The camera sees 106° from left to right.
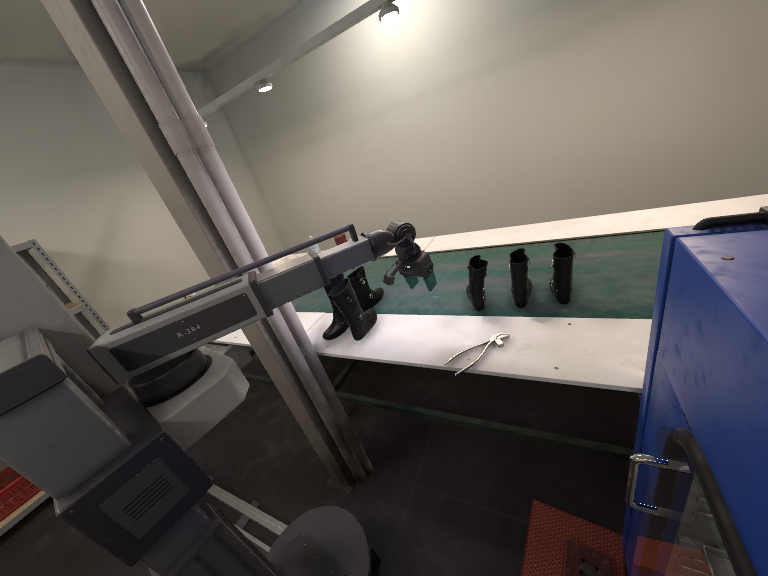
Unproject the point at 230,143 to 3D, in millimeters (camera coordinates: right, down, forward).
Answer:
(-1915, -1803, 3594)

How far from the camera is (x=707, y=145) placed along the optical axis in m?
1.96

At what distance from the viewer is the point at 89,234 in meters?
2.47

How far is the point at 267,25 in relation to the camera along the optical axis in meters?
2.78

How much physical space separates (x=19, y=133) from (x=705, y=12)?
4673 mm

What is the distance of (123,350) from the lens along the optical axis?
574mm

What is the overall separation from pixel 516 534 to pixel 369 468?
702mm

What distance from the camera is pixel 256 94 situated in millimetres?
3207

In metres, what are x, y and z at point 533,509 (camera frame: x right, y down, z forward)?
(0.619, 0.917, 1.192)

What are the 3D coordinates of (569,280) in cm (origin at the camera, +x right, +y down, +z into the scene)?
(63.6, -2.6, 98.7)

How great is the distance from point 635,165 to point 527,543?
255.4 cm

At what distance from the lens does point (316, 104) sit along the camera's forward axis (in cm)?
297.3

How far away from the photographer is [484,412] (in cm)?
165.2

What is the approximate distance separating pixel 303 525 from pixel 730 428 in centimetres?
137.0

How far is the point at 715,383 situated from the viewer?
1.175ft

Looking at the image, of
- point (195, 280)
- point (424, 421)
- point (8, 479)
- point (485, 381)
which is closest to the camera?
point (424, 421)

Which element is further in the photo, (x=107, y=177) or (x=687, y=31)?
(x=107, y=177)

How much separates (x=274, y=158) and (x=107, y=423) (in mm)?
3679

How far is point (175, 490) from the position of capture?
0.52 meters

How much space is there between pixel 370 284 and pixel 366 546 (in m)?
1.15

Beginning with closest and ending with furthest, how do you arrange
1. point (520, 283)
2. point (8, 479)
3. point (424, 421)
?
point (520, 283)
point (424, 421)
point (8, 479)

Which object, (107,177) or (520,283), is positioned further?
(107,177)
